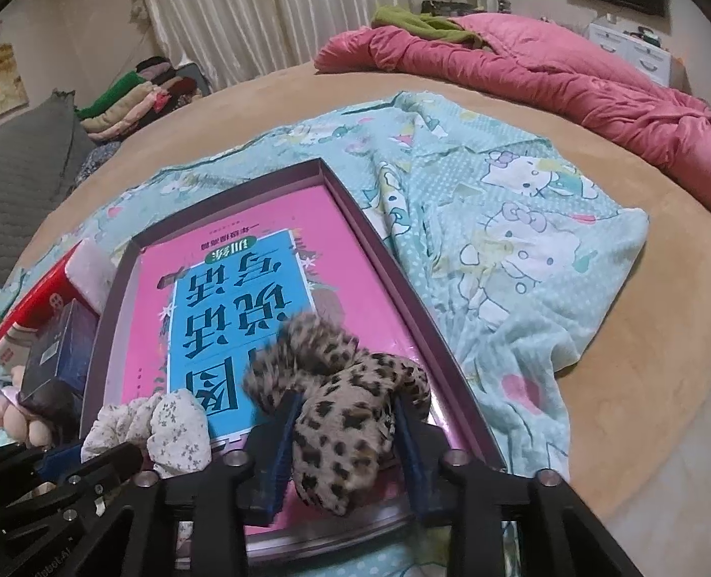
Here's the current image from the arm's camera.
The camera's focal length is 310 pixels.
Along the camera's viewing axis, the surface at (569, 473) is 4.1 in out.
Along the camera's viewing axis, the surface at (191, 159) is 19.9 in out.
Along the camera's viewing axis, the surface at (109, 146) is 43.2 in out.
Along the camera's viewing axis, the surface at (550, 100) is 16.0 in out.
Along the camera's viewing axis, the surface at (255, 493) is 2.4 in out.
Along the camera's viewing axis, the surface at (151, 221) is 14.5 in out.
